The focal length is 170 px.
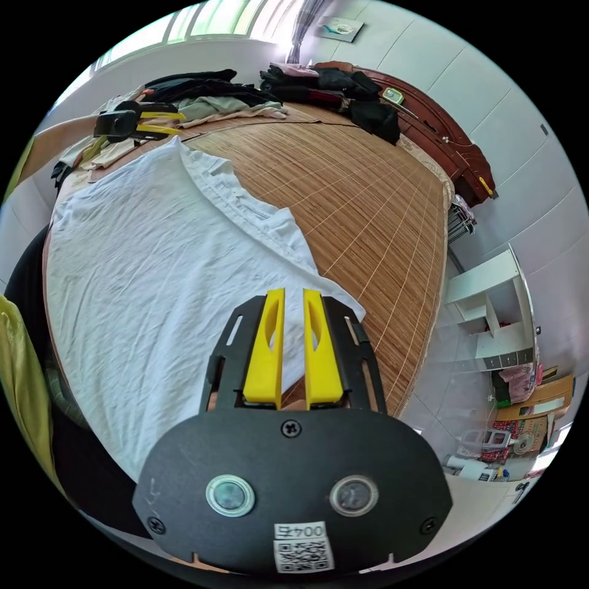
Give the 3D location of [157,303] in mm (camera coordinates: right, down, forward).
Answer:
(-165, 5, 164)

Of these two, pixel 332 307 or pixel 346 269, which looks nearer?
pixel 332 307

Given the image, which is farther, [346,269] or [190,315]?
[346,269]

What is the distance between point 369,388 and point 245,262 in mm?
206

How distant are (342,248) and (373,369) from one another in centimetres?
26.0

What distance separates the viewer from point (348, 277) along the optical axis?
0.273 meters

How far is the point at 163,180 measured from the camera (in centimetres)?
22.2

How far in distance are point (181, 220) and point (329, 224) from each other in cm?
25.7

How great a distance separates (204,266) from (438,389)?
67.09 inches

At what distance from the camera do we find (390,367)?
0.239m

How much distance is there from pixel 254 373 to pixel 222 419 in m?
0.024

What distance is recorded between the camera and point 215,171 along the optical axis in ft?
0.852

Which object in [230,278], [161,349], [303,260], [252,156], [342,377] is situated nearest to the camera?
[342,377]

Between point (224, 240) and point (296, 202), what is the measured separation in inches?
6.46

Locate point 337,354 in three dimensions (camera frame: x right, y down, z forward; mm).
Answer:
(19, 25, 75)

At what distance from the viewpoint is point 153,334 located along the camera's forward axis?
149mm

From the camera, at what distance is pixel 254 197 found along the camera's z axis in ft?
0.899

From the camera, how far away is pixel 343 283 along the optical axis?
0.266 metres

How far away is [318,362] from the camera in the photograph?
7.2cm

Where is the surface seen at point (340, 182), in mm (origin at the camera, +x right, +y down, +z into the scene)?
(115, -300, 373)

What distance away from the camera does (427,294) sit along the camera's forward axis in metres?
0.328

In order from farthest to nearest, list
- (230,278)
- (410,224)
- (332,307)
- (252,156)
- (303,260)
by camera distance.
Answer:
1. (410,224)
2. (252,156)
3. (303,260)
4. (230,278)
5. (332,307)
